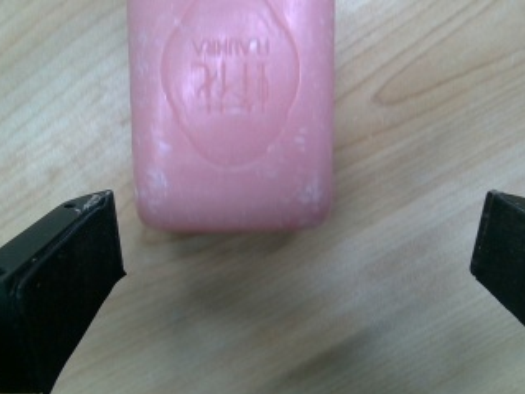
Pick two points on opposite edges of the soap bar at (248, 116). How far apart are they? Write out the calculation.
Physical span ~ 4.9 cm
Edge pixels: (132, 116), (331, 116)
Apparent span = 331 - 132 = 199 px
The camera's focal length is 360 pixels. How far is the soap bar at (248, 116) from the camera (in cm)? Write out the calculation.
Distance from the camera = focal length * physical span / apparent span = 360 * 4.9 / 199 = 8.9 cm
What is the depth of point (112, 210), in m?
0.085
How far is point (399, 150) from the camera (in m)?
0.119
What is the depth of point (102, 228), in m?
0.081
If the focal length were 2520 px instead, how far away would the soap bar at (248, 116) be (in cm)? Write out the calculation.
Distance from the camera = focal length * physical span / apparent span = 2520 * 4.9 / 199 = 62.1 cm
